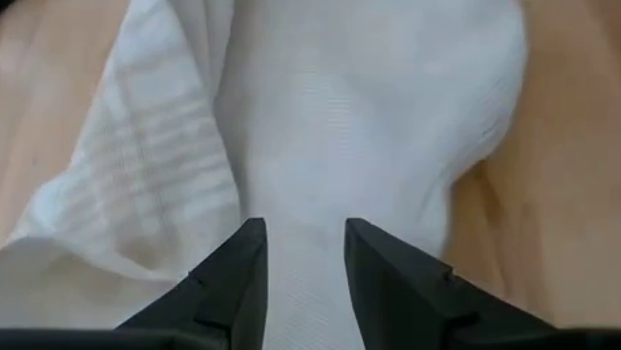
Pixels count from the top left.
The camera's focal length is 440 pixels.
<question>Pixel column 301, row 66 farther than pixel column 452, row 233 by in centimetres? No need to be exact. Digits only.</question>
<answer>5</answer>
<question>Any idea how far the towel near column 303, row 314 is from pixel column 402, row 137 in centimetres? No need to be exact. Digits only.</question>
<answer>7</answer>
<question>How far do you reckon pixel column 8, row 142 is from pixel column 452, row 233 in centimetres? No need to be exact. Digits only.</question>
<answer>36</answer>
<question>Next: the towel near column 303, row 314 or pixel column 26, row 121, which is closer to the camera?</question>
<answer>towel near column 303, row 314</answer>
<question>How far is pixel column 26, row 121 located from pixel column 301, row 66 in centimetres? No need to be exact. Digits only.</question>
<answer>28</answer>
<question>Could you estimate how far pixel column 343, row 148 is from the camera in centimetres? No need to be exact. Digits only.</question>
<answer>17</answer>
